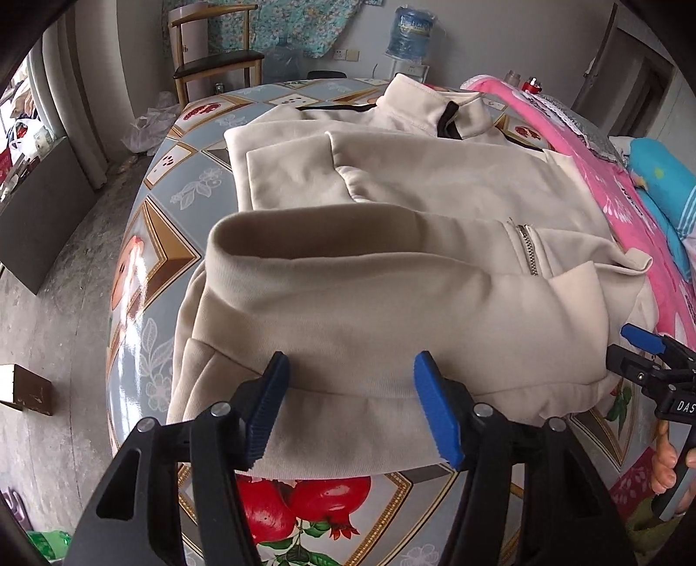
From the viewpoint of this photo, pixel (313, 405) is 10.7 centimeters away.
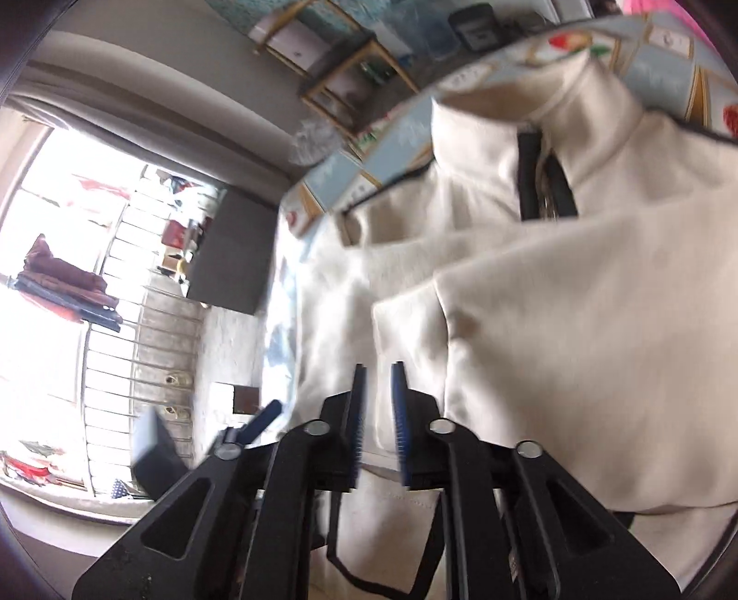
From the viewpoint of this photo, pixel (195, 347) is 198.3 centimeters away.
